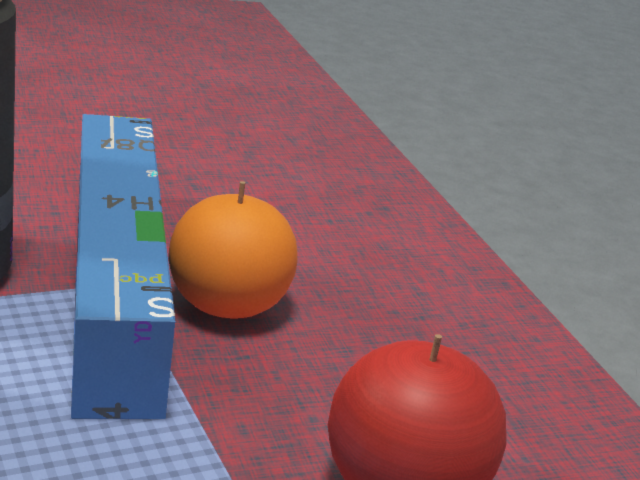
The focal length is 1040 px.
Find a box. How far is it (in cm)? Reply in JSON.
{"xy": [121, 276], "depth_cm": 41.3}
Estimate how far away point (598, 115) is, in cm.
360.7
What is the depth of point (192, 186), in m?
0.608
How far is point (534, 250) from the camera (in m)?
2.583
